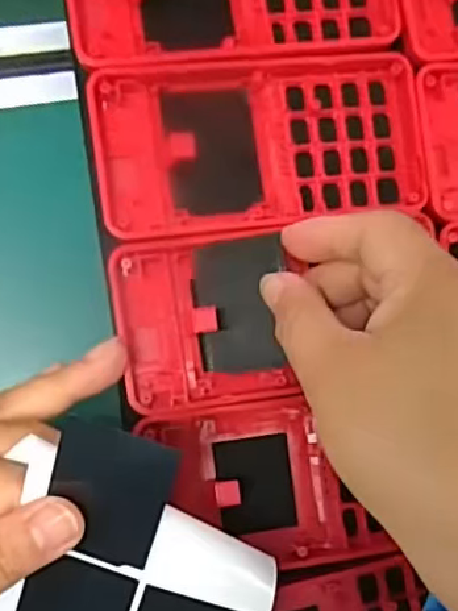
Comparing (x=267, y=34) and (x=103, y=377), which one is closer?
(x=103, y=377)

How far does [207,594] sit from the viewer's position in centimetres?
23.3

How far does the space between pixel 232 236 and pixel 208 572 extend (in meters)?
0.12

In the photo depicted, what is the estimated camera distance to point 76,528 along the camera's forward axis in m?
0.22

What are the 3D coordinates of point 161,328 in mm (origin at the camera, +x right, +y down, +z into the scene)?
(-25, 9, 282)

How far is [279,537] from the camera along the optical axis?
0.28 m

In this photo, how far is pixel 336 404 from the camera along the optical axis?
8.70 inches

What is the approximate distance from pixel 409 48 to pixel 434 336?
0.14 meters

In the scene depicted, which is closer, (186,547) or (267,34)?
(186,547)

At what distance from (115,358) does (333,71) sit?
0.14m

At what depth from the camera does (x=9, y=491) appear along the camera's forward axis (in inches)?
8.97

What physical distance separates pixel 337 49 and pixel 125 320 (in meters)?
0.14

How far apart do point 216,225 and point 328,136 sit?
59 mm

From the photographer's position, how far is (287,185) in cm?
29.6

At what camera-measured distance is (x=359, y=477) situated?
0.22 m

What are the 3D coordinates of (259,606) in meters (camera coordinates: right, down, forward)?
(0.010, 0.096, 0.233)

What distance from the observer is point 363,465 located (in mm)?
217

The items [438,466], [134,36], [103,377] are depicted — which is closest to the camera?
[438,466]

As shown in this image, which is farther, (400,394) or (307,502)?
(307,502)

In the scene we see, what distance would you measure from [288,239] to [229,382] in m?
0.06

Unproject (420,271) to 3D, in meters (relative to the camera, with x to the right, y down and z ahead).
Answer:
(0.055, -0.010, 0.217)

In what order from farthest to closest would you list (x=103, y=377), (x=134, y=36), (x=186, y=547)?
1. (x=134, y=36)
2. (x=103, y=377)
3. (x=186, y=547)

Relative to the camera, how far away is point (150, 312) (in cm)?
28.2
